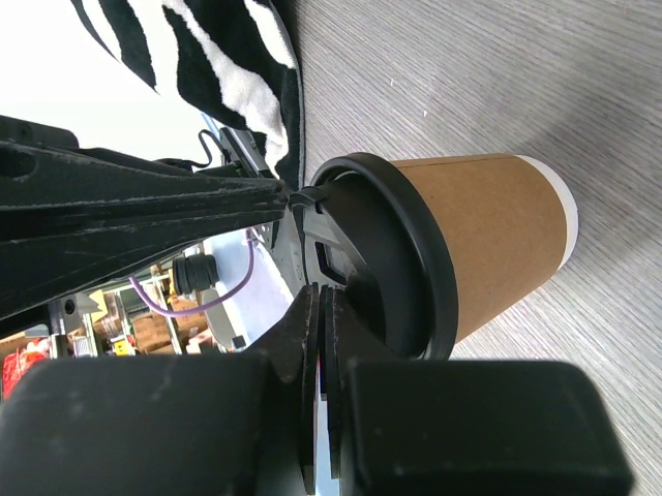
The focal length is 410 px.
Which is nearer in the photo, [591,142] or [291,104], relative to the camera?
[591,142]

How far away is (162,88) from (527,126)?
0.337 m

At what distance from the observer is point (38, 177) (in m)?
0.101

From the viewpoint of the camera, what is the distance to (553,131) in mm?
167

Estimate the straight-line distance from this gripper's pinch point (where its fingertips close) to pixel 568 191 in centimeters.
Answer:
11.0

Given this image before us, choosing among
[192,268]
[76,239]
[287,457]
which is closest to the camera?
[287,457]

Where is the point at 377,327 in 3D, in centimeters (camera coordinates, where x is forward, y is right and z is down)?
(12.6, 1.4, 2.5)

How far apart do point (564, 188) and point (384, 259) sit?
9.7 cm

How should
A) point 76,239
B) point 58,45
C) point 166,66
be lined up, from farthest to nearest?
point 58,45 > point 166,66 > point 76,239

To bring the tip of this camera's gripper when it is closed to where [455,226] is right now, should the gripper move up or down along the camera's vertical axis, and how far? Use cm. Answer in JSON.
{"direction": "up", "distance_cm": 2.4}

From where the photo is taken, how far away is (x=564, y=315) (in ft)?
0.611

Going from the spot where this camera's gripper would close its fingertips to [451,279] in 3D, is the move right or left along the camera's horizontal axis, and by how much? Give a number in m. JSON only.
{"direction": "right", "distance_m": 0.038}

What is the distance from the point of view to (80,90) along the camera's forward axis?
661mm

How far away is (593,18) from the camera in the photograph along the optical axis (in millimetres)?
144

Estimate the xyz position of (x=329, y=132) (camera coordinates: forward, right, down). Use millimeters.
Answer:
(332, -3, -94)

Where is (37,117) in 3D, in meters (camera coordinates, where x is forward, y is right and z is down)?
(0.660, -0.486, -0.215)

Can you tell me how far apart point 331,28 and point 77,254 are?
250 millimetres

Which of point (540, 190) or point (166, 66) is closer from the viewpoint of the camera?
point (540, 190)

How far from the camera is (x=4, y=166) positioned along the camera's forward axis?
0.097 meters

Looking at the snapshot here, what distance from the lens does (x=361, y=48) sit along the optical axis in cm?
26.5

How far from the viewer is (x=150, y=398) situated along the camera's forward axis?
3.3 cm

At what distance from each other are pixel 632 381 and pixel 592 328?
0.98 inches

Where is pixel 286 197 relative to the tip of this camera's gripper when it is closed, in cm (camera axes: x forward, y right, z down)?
(0.1, -1.4, -3.6)

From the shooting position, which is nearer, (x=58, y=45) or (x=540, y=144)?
(x=540, y=144)

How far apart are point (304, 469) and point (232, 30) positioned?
1.147 ft

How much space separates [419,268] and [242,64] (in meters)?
0.301

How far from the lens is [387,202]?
0.415ft
